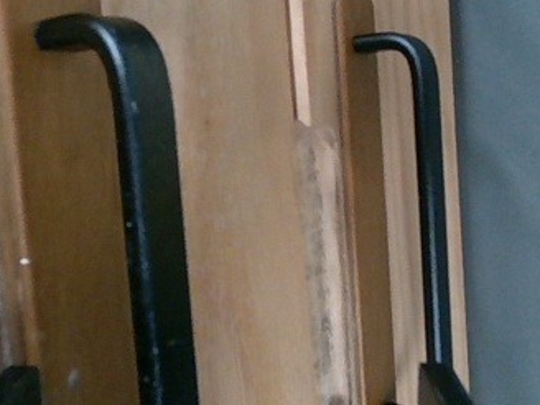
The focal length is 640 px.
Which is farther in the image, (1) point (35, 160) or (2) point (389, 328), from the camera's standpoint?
(2) point (389, 328)

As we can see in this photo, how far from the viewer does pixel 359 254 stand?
264 mm

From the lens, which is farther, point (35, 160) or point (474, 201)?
point (474, 201)

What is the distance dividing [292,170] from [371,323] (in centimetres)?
8.1

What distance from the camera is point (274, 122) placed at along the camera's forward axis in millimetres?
226

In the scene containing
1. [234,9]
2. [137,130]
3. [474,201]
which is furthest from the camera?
[474,201]

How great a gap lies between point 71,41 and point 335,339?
0.539 ft

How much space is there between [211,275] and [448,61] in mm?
216

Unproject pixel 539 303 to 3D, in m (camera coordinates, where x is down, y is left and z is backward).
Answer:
(0.058, -0.155, -0.371)

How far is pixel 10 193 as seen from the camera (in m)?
0.141

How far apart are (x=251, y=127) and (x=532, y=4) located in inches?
8.38

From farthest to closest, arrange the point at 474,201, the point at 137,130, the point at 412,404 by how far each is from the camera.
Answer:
the point at 474,201 > the point at 412,404 > the point at 137,130

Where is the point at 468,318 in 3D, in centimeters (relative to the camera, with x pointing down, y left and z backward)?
(7.1, -12.3, -39.9)

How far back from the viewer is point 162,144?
13.5 centimetres

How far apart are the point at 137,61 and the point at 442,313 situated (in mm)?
177

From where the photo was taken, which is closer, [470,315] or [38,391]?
[38,391]

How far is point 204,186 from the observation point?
7.76 inches

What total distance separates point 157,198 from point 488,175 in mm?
285

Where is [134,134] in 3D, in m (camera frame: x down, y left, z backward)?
(-0.014, 0.028, -0.130)

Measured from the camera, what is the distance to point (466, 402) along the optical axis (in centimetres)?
12.2

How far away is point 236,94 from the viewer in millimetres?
209

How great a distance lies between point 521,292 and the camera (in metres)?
0.376

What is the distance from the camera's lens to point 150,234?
13.3 centimetres
